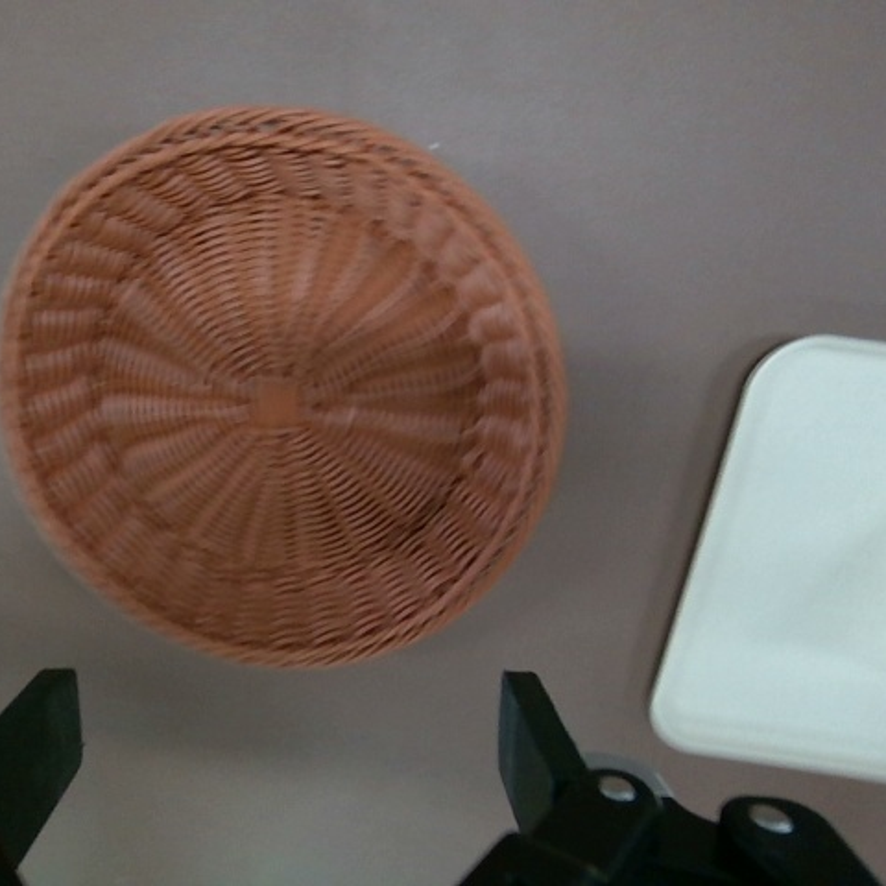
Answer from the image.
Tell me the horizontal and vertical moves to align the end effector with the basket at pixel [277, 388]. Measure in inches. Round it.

Left: 1 inch / up: 2 inches.

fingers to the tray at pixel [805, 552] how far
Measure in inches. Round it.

Around 15 inches.

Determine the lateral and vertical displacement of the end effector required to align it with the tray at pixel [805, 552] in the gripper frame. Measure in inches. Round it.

You'd move 11 inches right and 2 inches down.

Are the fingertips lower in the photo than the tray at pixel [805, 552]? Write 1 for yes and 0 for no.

1.

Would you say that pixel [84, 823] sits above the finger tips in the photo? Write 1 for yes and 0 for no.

0.

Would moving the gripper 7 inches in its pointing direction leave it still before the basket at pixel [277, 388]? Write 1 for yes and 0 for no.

1

